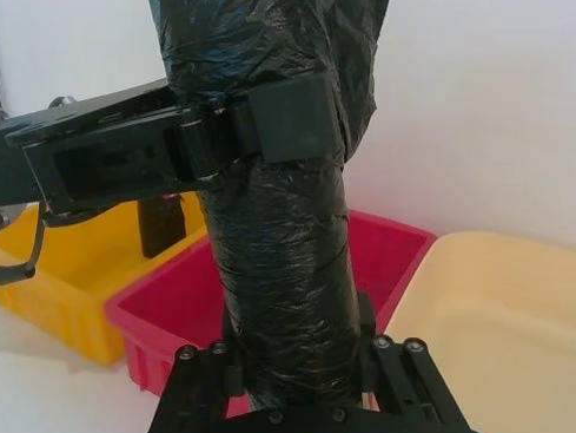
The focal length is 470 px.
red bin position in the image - (401, 248)
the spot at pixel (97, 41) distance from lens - 642mm
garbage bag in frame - yes
